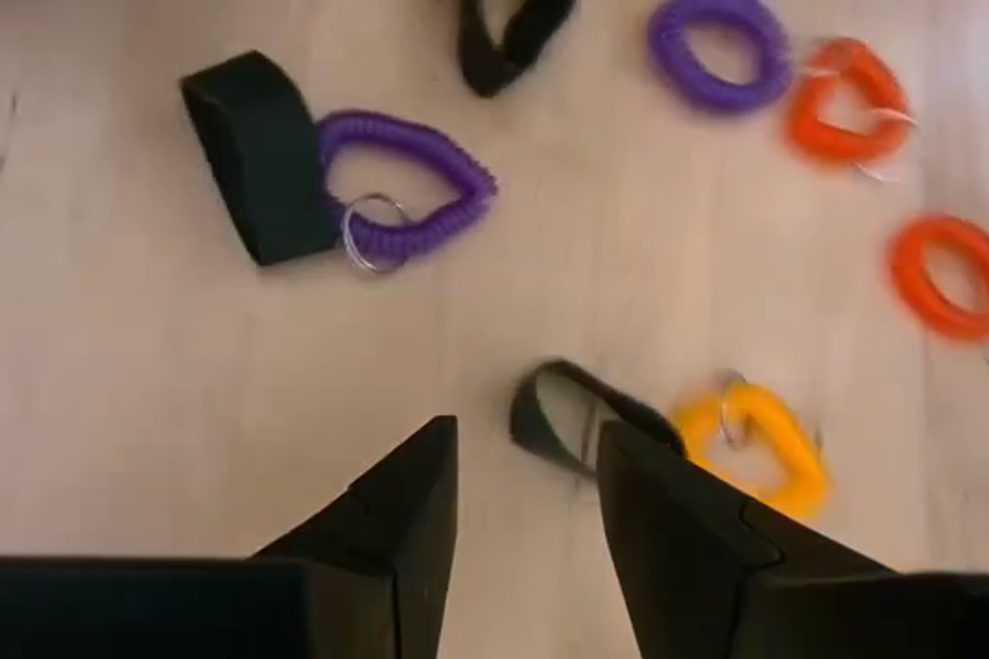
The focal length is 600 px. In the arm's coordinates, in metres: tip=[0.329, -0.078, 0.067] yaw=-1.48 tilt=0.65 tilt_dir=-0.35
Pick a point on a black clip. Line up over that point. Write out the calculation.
Black clip: at (565, 410)
Spot straight below the gripper: (434, 458)
Error right in the image: about 0.036 m
Error up in the image: about 0.013 m
Image right, in the arm's axes = (cos(yaw), sin(yaw)) = (cos(-1.48), sin(-1.48)) = (0.091, -0.996)
Image up, in the arm's axes = (-sin(yaw), cos(yaw)) = (0.996, 0.091)
Move = error right * image right + error up * image up = 0.036 * (0.091, -0.996) + 0.013 * (0.996, 0.091) = (0.016, -0.035) m
Target = tip + move = (0.329, -0.078) + (0.016, -0.035) = (0.345, -0.113) m
Length of the move = sqrt(0.016^2 + (-0.035)^2) = 0.038 m
Lined up before the move (within 0.02 m)? 0.038 >= 0.02, so no
